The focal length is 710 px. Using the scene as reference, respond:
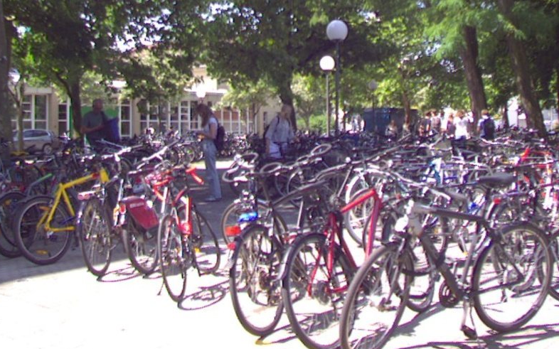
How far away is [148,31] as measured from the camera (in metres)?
18.3

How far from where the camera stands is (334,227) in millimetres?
9643

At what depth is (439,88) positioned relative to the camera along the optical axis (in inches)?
1979

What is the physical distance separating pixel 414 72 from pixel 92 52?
31277 mm

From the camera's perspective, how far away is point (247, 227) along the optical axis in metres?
9.84

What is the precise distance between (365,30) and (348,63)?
2.43m

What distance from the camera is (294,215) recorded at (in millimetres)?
11185

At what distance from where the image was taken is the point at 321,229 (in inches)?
376

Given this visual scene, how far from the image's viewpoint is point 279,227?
9.64 m

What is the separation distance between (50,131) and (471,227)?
47.3 meters

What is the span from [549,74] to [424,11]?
19.1 feet

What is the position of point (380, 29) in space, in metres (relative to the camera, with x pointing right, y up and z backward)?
(5.87, 8.21, -40.94)

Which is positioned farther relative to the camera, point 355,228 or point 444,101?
point 444,101

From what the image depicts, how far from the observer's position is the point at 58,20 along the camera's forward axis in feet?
62.3

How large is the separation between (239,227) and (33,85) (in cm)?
2190

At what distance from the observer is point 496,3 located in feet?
88.7

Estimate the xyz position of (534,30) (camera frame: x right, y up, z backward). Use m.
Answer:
(8.25, 4.52, -22.91)

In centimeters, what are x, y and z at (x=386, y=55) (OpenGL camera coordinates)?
(556, 598, -3655)

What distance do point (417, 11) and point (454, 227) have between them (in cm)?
2369
